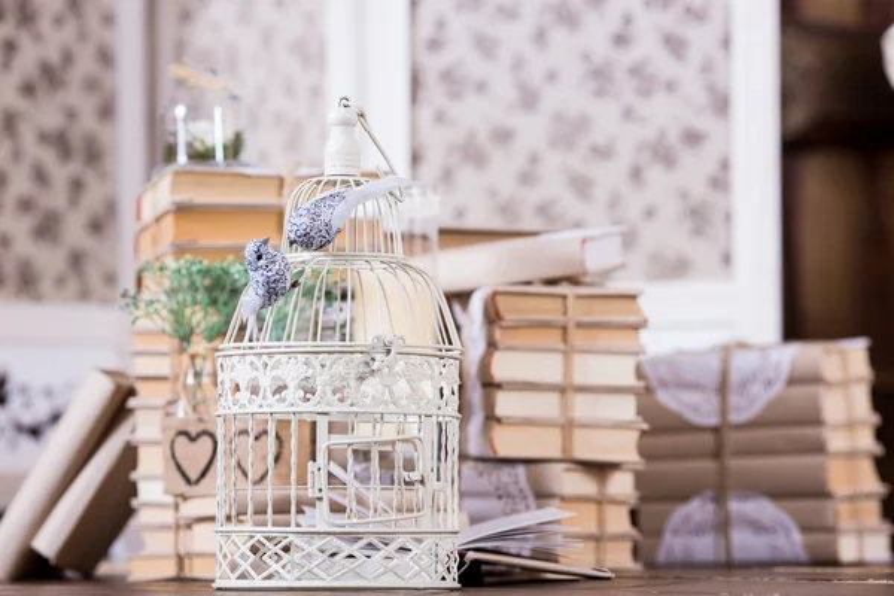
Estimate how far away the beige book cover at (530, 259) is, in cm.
310.9
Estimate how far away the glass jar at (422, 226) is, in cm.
330.4
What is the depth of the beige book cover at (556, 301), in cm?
303.9
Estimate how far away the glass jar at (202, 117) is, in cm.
321.4
